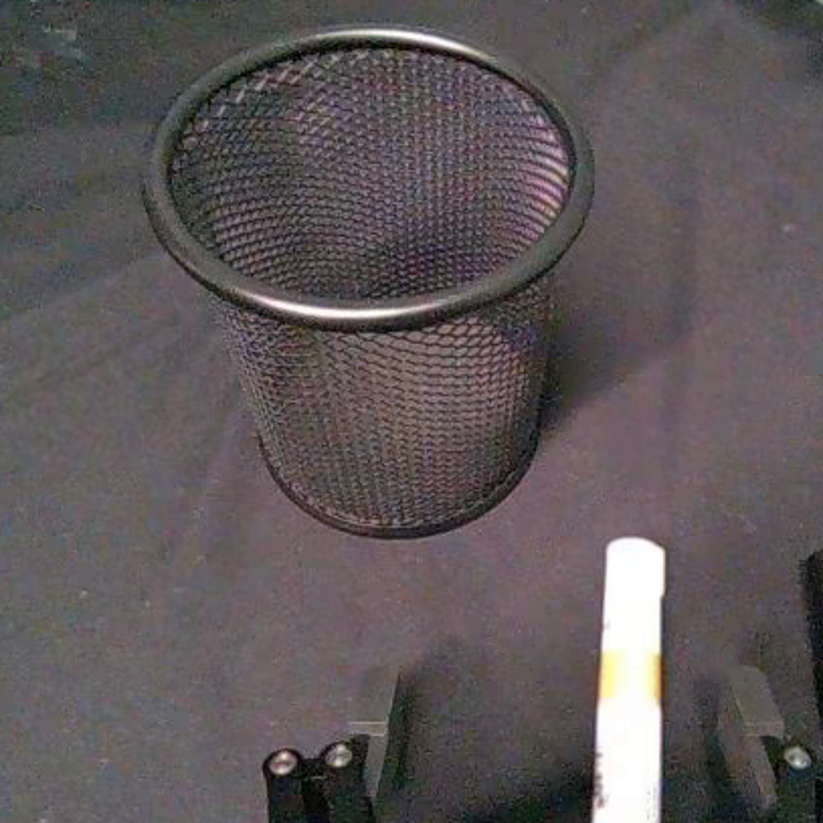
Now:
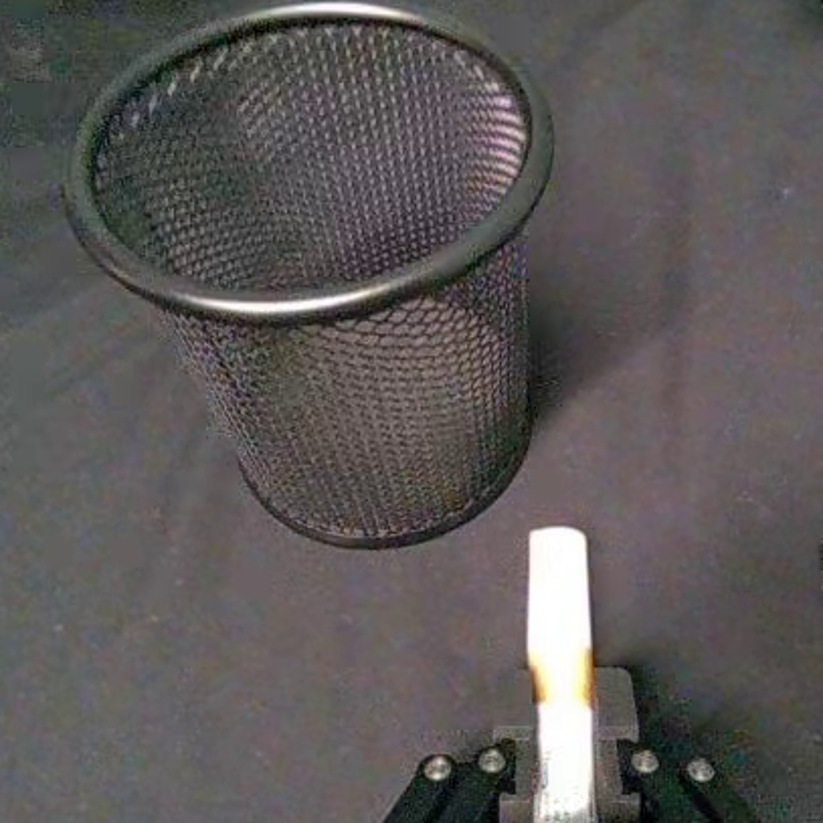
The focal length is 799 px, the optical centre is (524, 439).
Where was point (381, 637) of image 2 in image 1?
[390, 621]
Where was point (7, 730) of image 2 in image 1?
[32, 687]
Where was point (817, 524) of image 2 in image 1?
[799, 542]
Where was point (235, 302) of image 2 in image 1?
[296, 304]
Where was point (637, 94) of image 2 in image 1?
[653, 123]
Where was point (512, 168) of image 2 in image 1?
[549, 197]
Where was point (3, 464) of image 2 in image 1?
[32, 433]
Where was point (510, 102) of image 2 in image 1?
[554, 137]
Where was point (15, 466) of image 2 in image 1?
[44, 436]
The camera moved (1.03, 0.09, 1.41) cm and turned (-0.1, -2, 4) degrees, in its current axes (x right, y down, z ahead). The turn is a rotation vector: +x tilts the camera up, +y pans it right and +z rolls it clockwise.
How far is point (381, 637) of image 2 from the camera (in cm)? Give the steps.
In image 1: (390, 621)
Lens distortion: small
With the camera's turn undone = (390, 621) rotated by (0.1, 2, -4) degrees = (431, 627)
Shift in x = 431 - 381 = 50 px
Pixels from centre = 431 - 524 = -93 px
Depth = (focal length · move right - pixels from centre · move ahead) / shift = (799 · 1.03 - (-93) · 1.41) / 50 = (822.97 - (-131.13)) / 50 = 954.1 / 50 = 19.1 cm
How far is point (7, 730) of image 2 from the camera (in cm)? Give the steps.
In image 1: (32, 687)
Lens distortion: small
With the camera's turn undone = (32, 687) rotated by (0.1, 2, -4) degrees = (88, 713)
Shift in x = 88 - 7 = 81 px
Pixels from centre = 88 - 524 = -436 px
Depth = (focal length · move right - pixels from centre · move ahead) / shift = (799 · 1.03 - (-436) · 1.41) / 81 = (822.97 - (-614.76)) / 81 = 1437.73 / 81 = 17.7 cm
